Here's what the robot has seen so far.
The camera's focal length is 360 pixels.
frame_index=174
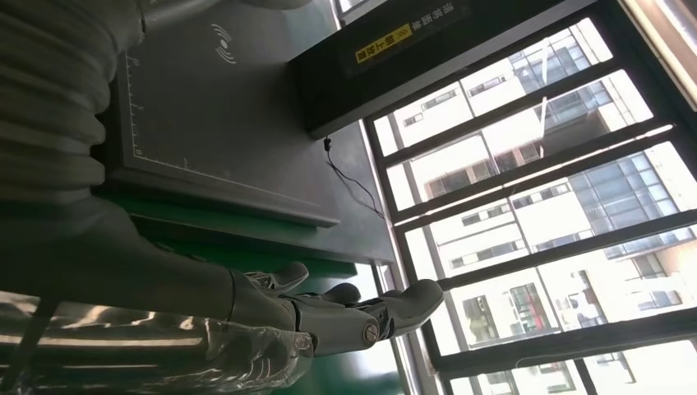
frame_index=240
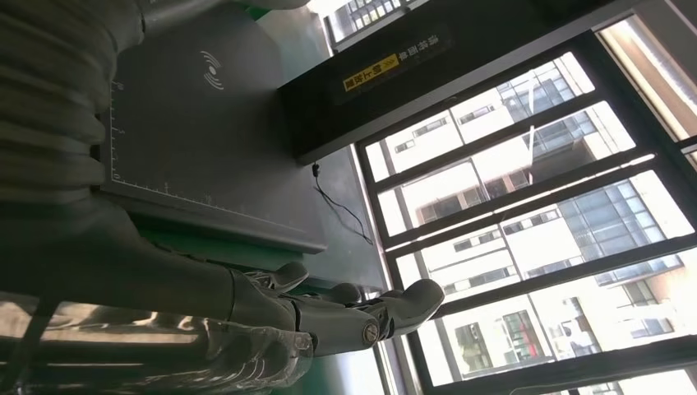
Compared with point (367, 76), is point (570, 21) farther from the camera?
Nope.
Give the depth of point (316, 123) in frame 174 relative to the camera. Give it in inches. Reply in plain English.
The z-distance from the camera to point (316, 123) in frame 174 is 21.5 in.
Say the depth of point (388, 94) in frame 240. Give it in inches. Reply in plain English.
Point (388, 94) in frame 240 appears at a camera distance of 20.0 in.
